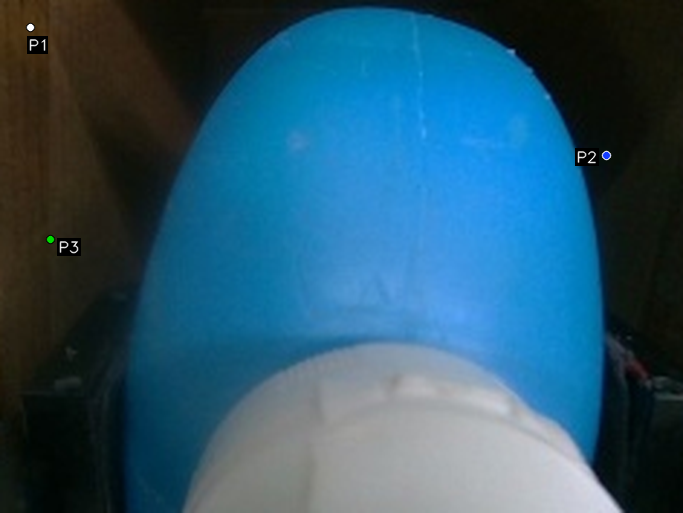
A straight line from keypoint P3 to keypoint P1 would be 29 mm long.
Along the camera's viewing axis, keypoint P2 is 117 mm out.
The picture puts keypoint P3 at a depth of 88 mm.
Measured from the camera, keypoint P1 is 78 mm away.
